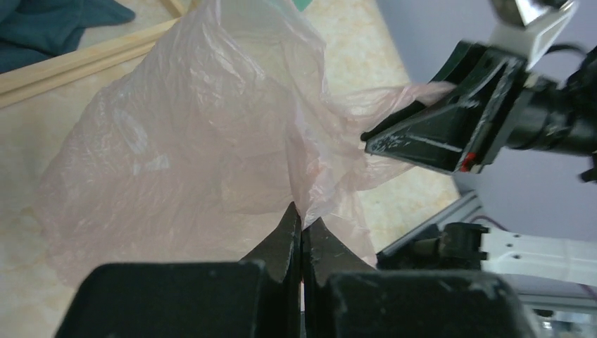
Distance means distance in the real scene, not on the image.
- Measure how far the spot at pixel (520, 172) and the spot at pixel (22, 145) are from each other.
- 35.8 in.
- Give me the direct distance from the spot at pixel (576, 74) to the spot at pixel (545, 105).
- 1.6 in.
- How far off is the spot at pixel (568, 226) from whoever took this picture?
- 26.1 in.
